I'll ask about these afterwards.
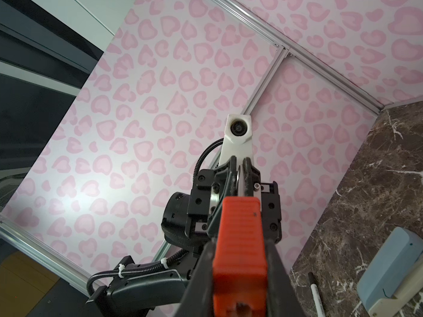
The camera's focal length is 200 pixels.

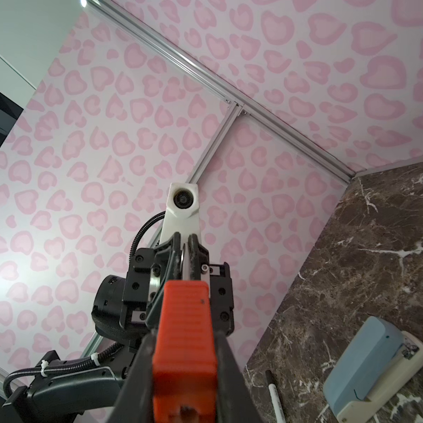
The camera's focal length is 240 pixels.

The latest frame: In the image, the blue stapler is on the right.
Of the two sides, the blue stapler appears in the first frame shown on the right.
